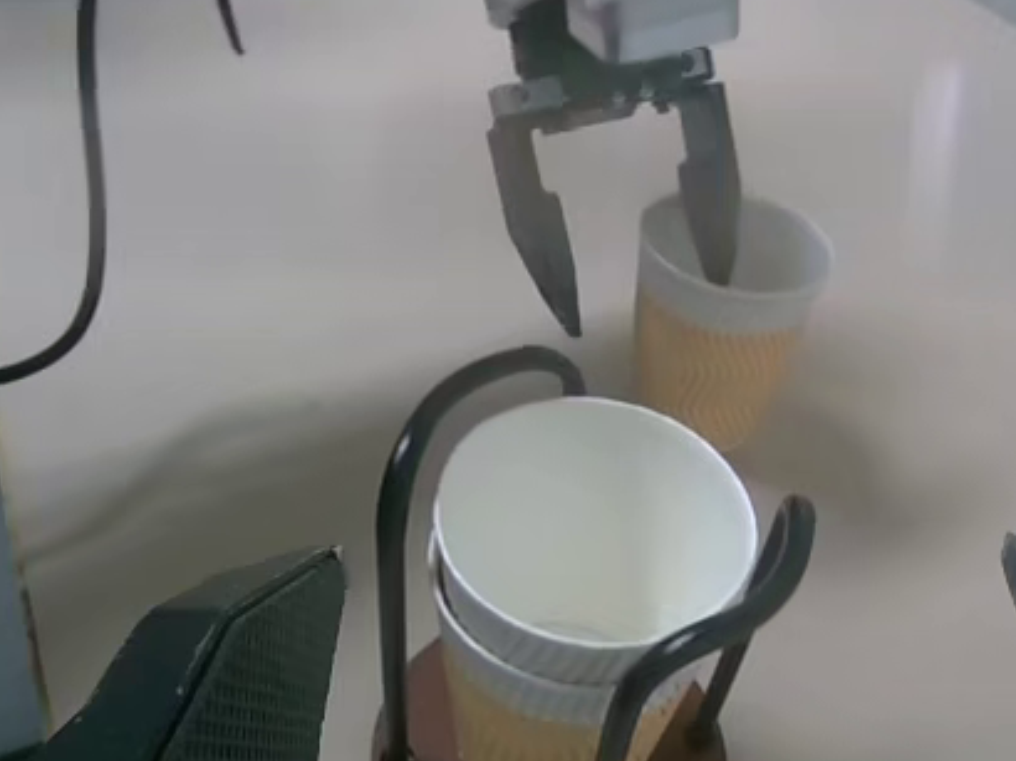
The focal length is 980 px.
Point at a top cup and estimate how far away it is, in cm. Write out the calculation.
Location: (593, 524)
Edge pixels: (459, 615), (705, 444)
Apparent size = sqrt((705 - 459)^2 + (615 - 444)^2) = 300 px
Real size: about 7.0 cm
Depth = focal length * real size / apparent size = 980 * 7.0 / 300 = 22.9 cm
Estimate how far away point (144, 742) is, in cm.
6.4
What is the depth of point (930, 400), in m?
0.437
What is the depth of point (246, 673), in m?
0.076
